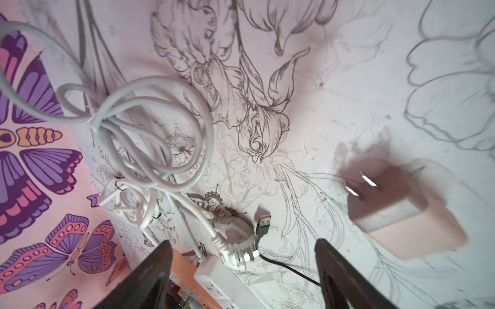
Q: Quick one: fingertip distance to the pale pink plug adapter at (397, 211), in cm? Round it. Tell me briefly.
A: roughly 10 cm
